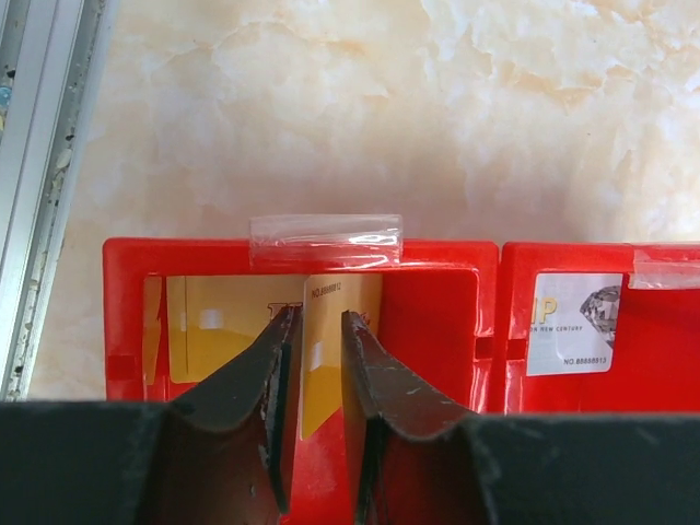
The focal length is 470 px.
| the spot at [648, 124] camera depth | 260 mm |
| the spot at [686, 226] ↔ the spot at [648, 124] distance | 64 mm |
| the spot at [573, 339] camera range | 229 mm |
